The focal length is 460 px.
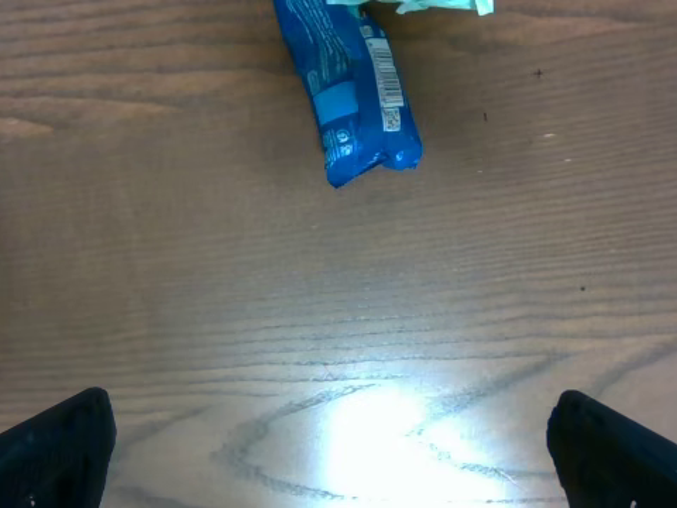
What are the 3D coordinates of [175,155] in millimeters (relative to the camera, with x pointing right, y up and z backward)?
(-97, 58, -270)

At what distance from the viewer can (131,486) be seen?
285 millimetres

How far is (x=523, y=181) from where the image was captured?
0.879 feet

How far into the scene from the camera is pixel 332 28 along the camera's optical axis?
0.767 feet

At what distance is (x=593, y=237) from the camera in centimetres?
26.9

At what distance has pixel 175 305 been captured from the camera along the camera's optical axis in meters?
0.276

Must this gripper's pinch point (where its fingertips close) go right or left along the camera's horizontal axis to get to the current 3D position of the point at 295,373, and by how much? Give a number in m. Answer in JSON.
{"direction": "left", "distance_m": 0.023}

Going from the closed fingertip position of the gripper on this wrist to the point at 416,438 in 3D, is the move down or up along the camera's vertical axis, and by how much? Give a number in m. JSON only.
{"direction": "down", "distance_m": 0.078}

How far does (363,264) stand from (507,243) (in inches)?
3.35

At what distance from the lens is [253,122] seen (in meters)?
0.268

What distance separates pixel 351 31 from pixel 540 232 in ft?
0.506

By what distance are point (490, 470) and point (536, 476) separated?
0.093ft

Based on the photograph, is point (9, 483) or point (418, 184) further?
point (418, 184)

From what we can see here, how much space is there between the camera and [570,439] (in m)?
0.090

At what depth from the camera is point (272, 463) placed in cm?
28.2

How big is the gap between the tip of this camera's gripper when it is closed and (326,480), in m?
0.215

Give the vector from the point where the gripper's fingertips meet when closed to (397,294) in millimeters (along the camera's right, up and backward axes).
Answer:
(38, 10, -178)

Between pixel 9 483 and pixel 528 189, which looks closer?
pixel 9 483

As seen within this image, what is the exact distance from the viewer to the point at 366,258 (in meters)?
0.272

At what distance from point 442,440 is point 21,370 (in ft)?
0.869

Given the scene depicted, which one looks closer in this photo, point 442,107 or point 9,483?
point 9,483

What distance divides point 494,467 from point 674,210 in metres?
0.185

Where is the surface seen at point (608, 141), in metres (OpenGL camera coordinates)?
(0.156, 0.065, -0.266)

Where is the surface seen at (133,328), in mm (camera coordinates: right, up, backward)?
(-126, -45, -277)

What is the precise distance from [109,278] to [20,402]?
0.329 ft
